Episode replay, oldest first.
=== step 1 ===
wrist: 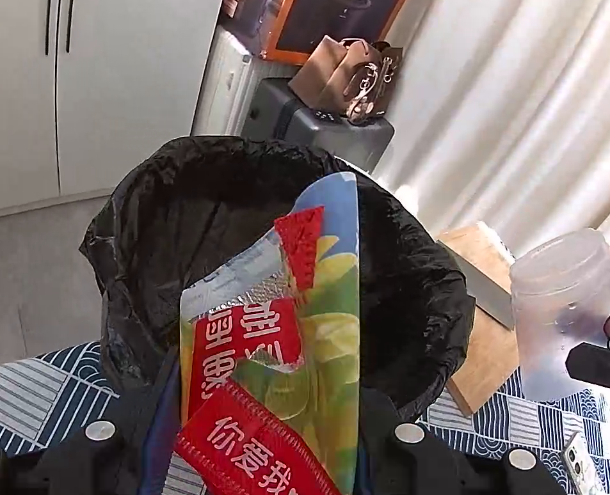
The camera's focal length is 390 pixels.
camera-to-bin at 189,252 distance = 35.1 cm
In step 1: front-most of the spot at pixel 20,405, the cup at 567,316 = the cup at 567,316
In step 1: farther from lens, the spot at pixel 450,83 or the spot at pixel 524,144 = the spot at pixel 450,83
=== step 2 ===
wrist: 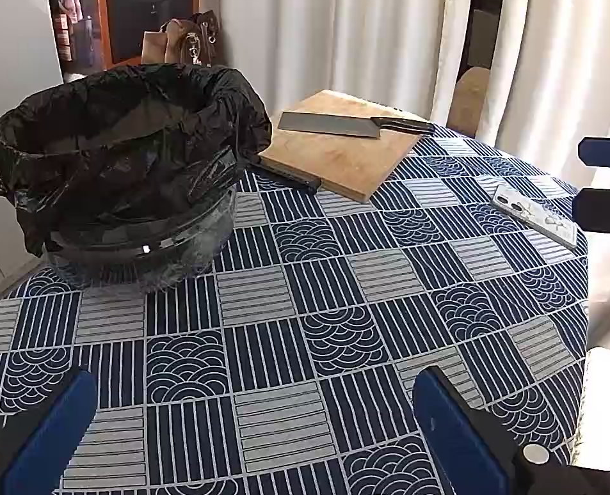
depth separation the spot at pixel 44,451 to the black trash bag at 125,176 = 19.7 cm
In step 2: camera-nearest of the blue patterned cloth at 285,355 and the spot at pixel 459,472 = the spot at pixel 459,472
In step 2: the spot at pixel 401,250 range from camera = 47.8 cm
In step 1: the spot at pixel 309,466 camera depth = 8.5 cm
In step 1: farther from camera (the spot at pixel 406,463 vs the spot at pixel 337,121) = the spot at pixel 337,121
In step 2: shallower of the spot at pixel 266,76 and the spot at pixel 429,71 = the spot at pixel 429,71
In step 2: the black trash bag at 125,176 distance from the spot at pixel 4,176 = 14.1 cm
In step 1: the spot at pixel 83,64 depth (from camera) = 93.7 cm
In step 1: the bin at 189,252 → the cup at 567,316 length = 30.5 cm
